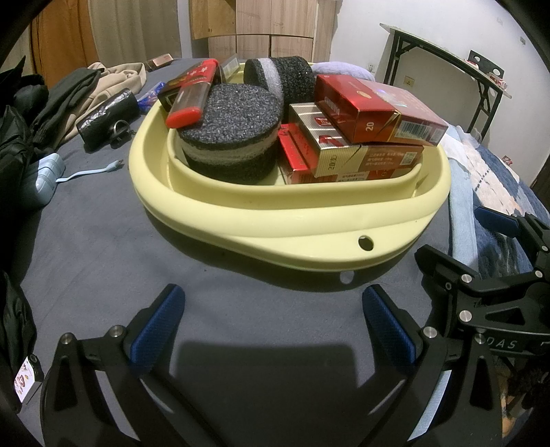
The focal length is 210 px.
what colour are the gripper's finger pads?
blue
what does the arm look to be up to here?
handling a tub of small items
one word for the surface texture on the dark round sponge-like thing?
speckled
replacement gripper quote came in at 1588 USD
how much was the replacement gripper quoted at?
1588 USD
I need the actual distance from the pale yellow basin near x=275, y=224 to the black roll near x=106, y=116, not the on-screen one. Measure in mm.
225
